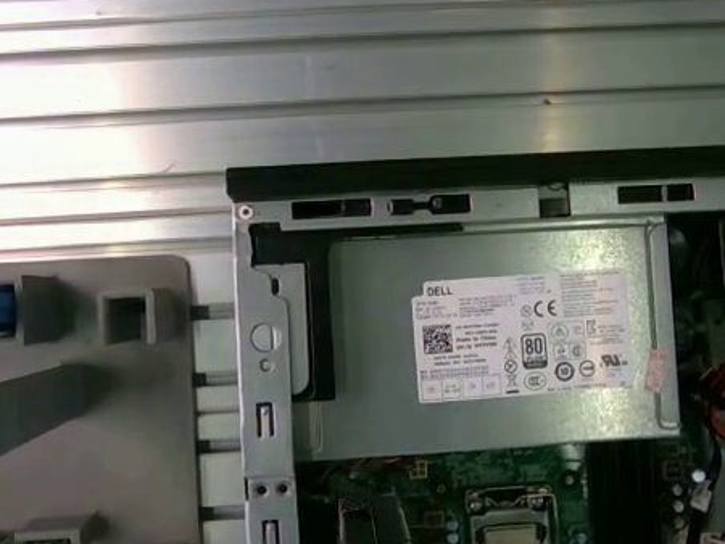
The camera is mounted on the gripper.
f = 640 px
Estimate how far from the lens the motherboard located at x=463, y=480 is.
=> roughly 36.4 centimetres
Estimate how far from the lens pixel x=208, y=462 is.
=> roughly 37.3 centimetres
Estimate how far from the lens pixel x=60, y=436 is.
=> roughly 36.3 centimetres
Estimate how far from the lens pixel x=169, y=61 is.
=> roughly 38.1 centimetres
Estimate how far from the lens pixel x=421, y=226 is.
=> roughly 21.9 centimetres
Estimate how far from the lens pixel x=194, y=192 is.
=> roughly 37.9 centimetres
